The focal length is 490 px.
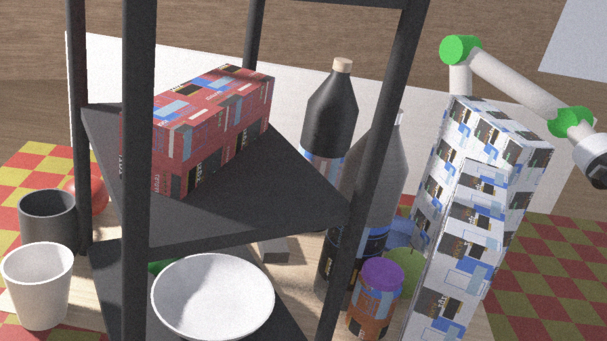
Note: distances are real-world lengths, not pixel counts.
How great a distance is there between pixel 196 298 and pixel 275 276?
143 millimetres

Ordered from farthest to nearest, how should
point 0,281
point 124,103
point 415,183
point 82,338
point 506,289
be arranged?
point 415,183 → point 506,289 → point 0,281 → point 82,338 → point 124,103

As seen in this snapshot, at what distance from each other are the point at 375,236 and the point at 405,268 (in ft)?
0.354

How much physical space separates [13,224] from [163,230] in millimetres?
475

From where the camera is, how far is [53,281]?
576mm

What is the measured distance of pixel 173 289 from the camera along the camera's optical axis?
675 millimetres

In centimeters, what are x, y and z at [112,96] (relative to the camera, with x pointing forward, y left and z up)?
(121.4, 47.1, 18.3)

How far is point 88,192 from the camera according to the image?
69.4 cm

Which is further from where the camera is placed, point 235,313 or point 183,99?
point 235,313

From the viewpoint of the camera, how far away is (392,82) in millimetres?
449

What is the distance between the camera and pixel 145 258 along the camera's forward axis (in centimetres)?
41.0

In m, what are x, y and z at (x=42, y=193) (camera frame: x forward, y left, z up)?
(0.723, 0.383, -0.034)

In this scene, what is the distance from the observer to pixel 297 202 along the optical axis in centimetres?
52.1

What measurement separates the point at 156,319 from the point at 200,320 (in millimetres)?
56

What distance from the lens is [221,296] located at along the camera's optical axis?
693 mm

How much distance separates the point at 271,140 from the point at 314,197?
13.7cm

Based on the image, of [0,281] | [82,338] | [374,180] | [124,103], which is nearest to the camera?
[124,103]

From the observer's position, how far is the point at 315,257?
838 millimetres

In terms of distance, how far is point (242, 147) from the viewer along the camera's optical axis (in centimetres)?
60.0

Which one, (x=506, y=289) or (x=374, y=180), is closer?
(x=374, y=180)

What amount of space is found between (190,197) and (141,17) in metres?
0.222

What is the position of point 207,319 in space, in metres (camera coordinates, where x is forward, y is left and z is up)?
(0.653, 0.127, -0.197)

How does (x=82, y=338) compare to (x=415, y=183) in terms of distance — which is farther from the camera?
(x=415, y=183)
